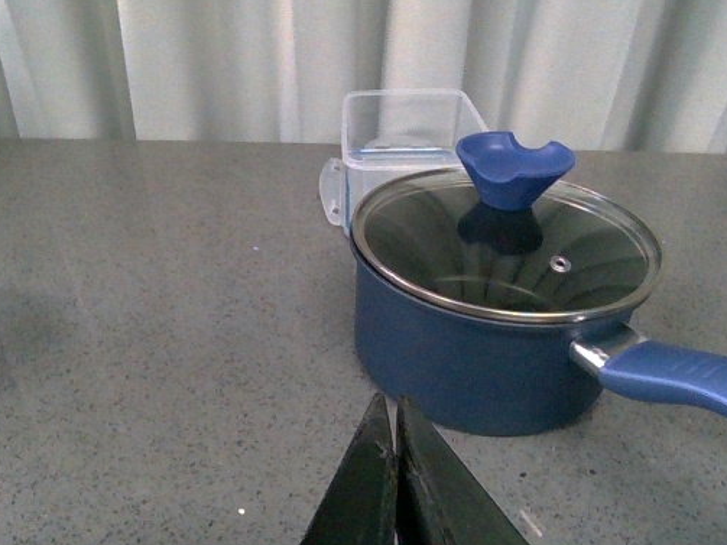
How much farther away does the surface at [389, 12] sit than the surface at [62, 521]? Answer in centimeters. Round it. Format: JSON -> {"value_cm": 37}
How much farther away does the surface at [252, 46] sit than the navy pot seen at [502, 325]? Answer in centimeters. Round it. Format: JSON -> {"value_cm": 39}
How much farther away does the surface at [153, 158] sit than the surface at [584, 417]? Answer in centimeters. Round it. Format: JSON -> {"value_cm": 32}
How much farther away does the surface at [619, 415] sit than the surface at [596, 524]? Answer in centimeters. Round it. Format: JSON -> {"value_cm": 6}
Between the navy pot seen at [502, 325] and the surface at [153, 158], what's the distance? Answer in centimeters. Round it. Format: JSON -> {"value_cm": 52}
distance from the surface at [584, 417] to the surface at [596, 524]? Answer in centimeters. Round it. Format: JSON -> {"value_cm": 7}
